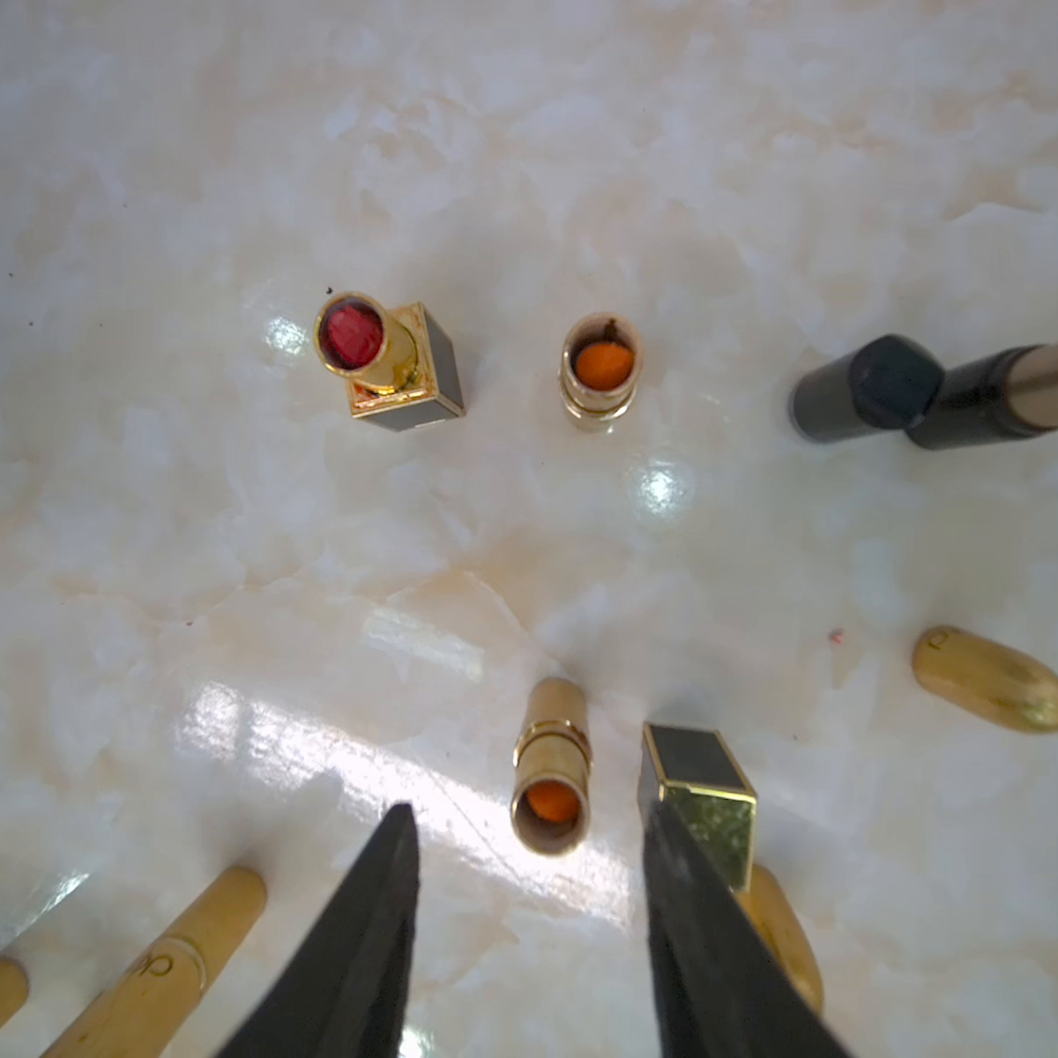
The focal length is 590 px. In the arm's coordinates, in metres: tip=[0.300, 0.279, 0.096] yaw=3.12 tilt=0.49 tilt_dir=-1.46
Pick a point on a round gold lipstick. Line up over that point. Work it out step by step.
Round gold lipstick: pixel (549, 780)
Where the gripper would land: (543, 765)
Gap right in the image ~ 0.001 m
Gap up in the image ~ -0.001 m
Image right, in the arm's axes = (cos(yaw), sin(yaw)) = (cos(3.12), sin(3.12)) = (-1.000, 0.022)
Image up, in the arm's axes = (-sin(yaw), cos(yaw)) = (-0.022, -1.000)
Move = gap right * image right + gap up * image up = 0.001 * (-1.000, 0.022) + (-0.001) * (-0.022, -1.000) = (-0.001, 0.001) m
Target = tip + move = (0.300, 0.279) + (-0.001, 0.001) = (0.299, 0.280) m
Distance to move = sqrt((-0.001)**2 + 0.001**2) = 0.001 m
Lined up before the move (within 0.02 m)? 0.001 < 0.02, so yes
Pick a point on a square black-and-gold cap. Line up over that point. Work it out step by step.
Square black-and-gold cap: pixel (696, 787)
Where the gripper would land: (543, 765)
Gap right in the image ~ 0.035 m
Gap up in the image ~ -0.009 m
Image right, in the arm's axes = (cos(yaw), sin(yaw)) = (cos(3.12), sin(3.12)) = (-1.000, 0.022)
Image up, in the arm's axes = (-sin(yaw), cos(yaw)) = (-0.022, -1.000)
Move = gap right * image right + gap up * image up = 0.035 * (-1.000, 0.022) + (-0.009) * (-0.022, -1.000) = (-0.035, 0.010) m
Target = tip + move = (0.300, 0.279) + (-0.035, 0.010) = (0.265, 0.289) m
Distance to move = sqrt((-0.035)**2 + 0.010**2) = 0.036 m
Lined up before the move (within 0.02 m)? 0.036 >= 0.02, so no
